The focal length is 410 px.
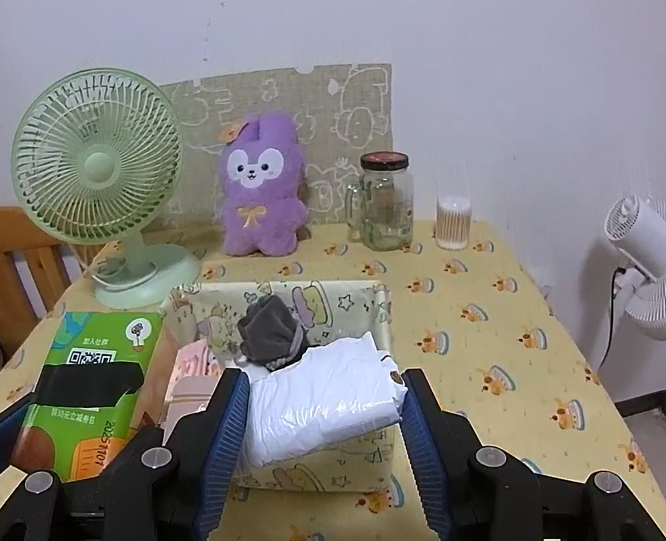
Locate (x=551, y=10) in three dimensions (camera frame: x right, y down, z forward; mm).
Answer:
(389, -460, 532)

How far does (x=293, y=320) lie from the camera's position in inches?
13.43

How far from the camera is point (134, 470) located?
2.72 inches

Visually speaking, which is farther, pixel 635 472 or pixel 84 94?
pixel 84 94

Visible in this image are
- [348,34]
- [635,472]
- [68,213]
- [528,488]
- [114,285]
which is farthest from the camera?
[348,34]

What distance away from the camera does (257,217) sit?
598mm

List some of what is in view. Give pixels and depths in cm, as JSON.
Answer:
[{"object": "fluffy plush rabbit", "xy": [260, 195], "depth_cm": 59.3}, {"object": "round-grilled desk fan", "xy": [99, 169], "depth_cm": 38.4}, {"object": "tabletop", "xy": [491, 353], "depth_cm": 40.0}]

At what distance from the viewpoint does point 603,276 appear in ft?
2.572

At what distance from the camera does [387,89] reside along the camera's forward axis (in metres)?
0.615

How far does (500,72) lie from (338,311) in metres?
0.526

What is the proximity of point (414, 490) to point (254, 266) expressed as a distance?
41.2 centimetres

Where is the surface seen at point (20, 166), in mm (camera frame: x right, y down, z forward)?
(-354, -121, 348)

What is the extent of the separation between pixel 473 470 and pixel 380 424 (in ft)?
0.130

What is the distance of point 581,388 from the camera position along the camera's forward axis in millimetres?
338

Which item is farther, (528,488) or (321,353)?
(321,353)

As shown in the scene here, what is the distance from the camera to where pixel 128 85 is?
0.379 metres

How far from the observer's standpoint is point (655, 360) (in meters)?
0.934

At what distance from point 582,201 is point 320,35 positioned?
58.7 cm
